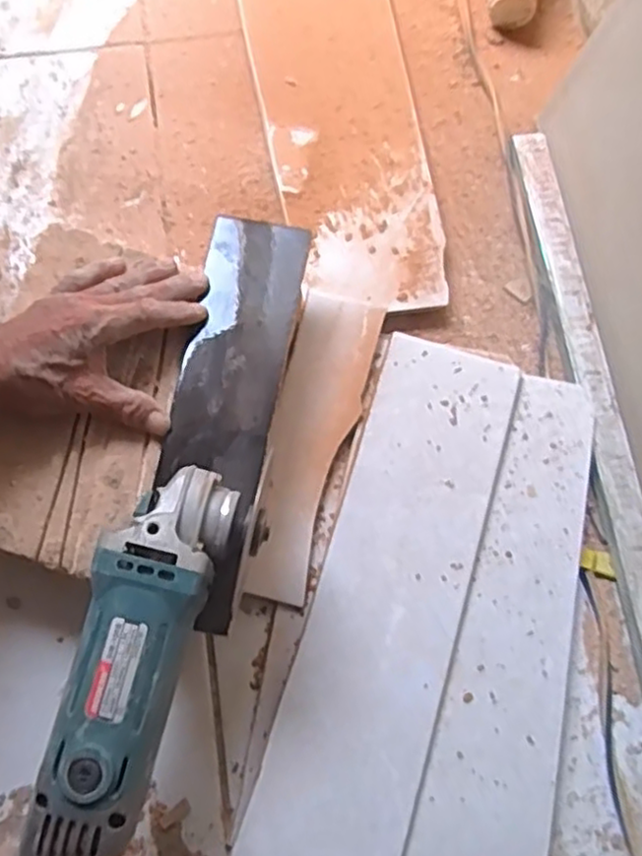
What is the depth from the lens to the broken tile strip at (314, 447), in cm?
53.1
